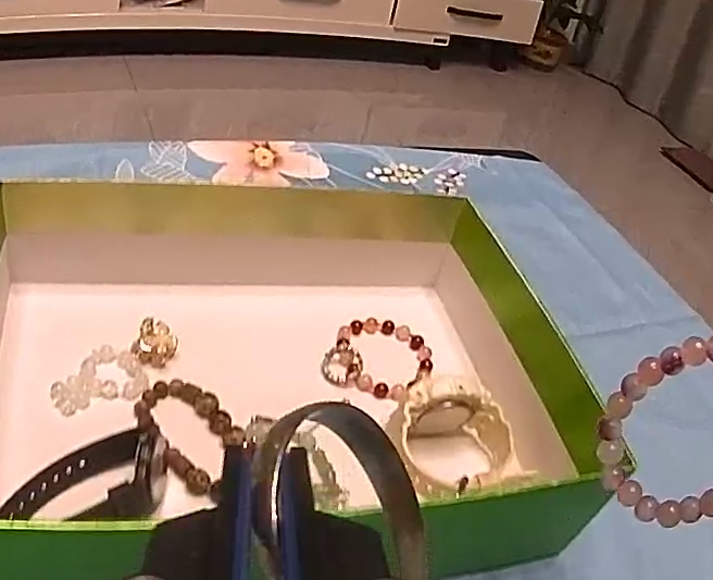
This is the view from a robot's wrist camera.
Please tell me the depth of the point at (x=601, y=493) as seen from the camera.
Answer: Roughly 10 inches
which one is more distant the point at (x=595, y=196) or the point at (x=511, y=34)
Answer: The point at (x=511, y=34)
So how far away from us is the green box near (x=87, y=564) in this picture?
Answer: Roughly 8 inches
